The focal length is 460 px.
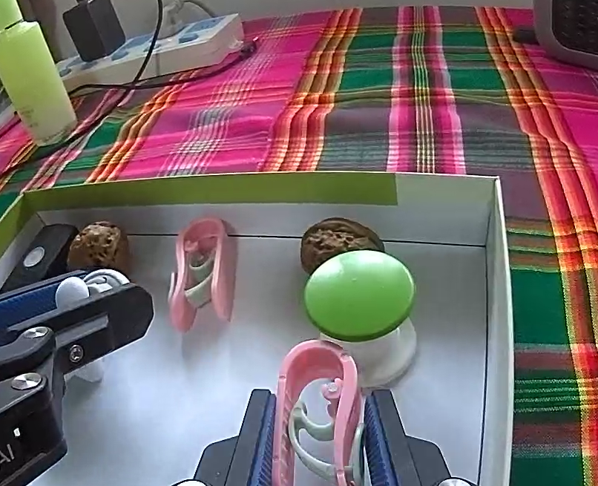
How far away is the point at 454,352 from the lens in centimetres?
14.2

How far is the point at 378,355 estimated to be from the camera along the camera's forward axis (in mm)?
137

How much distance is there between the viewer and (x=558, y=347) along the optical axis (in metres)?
0.135

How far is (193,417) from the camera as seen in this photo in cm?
14.6

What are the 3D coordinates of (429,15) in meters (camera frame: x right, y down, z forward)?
(0.120, -0.219, 0.384)

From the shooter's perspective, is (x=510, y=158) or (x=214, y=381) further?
(x=510, y=158)

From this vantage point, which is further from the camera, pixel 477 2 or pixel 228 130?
pixel 477 2

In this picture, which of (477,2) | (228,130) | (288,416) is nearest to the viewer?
(288,416)

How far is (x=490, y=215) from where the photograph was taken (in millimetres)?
158

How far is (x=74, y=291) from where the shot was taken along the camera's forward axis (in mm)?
133

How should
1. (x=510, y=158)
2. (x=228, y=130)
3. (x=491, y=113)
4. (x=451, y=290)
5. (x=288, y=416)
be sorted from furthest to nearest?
(x=228, y=130) → (x=491, y=113) → (x=510, y=158) → (x=451, y=290) → (x=288, y=416)

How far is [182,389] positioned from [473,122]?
0.653 ft

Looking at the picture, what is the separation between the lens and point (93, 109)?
15.13 inches

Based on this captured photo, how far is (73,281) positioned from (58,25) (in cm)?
63.8

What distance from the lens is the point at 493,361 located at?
0.125 metres

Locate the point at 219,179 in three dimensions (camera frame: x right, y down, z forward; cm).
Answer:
(-3.2, -2.6, 18.3)

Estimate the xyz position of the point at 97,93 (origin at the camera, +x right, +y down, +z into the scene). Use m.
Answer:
(-0.203, -0.155, 0.415)

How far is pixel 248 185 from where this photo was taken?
18.1 cm

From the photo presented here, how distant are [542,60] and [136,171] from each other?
29.8cm

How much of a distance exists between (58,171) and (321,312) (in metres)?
0.270

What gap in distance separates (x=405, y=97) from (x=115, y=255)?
0.192m

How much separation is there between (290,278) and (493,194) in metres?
0.084

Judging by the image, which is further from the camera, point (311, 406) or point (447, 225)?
point (447, 225)
